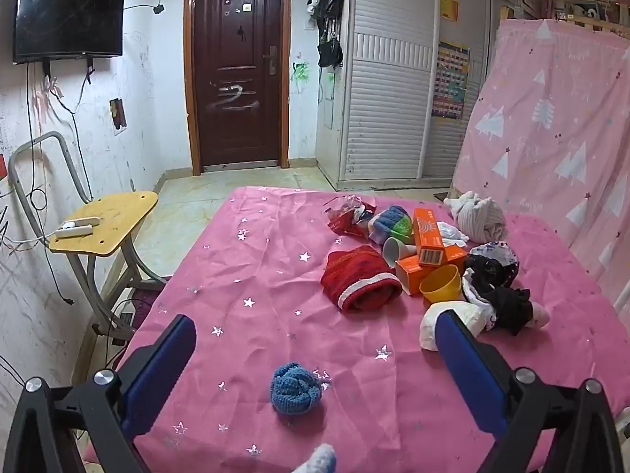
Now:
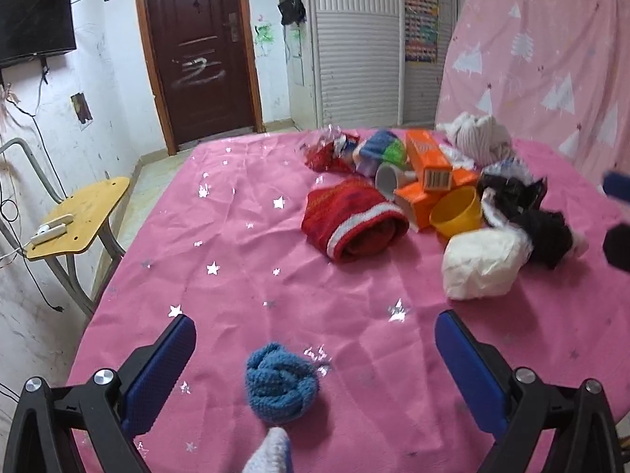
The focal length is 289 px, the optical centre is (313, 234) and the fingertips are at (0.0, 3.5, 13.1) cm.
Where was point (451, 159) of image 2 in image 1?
[447, 237]
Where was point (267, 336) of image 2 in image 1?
[287, 359]
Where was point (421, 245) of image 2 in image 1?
[410, 306]
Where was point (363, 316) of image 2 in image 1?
[357, 353]
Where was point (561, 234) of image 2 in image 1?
[521, 309]
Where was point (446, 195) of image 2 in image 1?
[436, 269]
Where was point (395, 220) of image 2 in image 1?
[392, 286]
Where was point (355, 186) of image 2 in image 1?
[366, 254]
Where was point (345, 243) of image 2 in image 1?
[352, 299]
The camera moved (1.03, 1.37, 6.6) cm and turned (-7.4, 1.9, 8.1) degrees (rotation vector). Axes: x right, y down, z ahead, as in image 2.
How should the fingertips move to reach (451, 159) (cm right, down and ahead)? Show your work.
In image 1: (447, 237)
Lens distortion: too large to triangulate
Estimated depth ≈ 26.8 cm
Right of the camera ≈ 14.3 cm
Down from the camera ≈ -7.8 cm
From the fingertips = (right, down, depth) - fingertips = (14.3, -7.8, 26.8) - (0.0, 3.5, 13.1) = (14.3, -11.3, 13.7) cm
Would the fingertips close on that exact spot? no
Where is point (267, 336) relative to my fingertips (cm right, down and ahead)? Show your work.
In image 1: (287, 359)
Lens distortion: too large to triangulate
Estimated depth ≈ 15.2 cm
Right of the camera ≈ -2.5 cm
Down from the camera ≈ 5.7 cm
From the fingertips = (right, down, depth) - fingertips = (-2.5, 5.7, 15.2) - (0.0, 3.5, 13.1) = (-2.5, 2.2, 2.1) cm
Would the fingertips close on that exact spot? no
